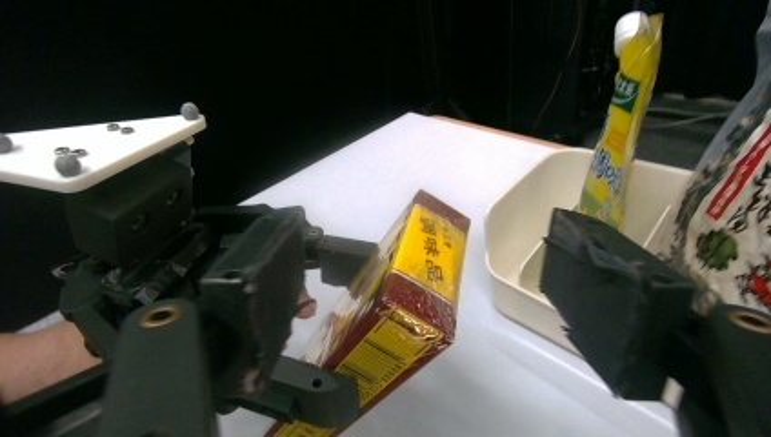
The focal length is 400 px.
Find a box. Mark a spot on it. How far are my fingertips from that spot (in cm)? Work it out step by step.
Where the fingertips would meet: at (415, 248), depth ~ 11.2 cm
Box: at (386, 332), depth ~ 10.9 cm
Ahead = object depth - fingertip depth = 10.9 - 11.2 = -0.3 cm
Right of the fingertips ~ -0.8 cm
Down from the fingertips ~ 2.3 cm
Total distance = sqrt(ahead**2 + right**2 + down**2) = sqrt((-0.3)**2 + (-0.8)**2 + 2.3**2) = 2.5 cm
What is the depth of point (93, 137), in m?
0.145
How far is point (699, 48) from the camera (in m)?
1.695
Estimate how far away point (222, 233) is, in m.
0.198
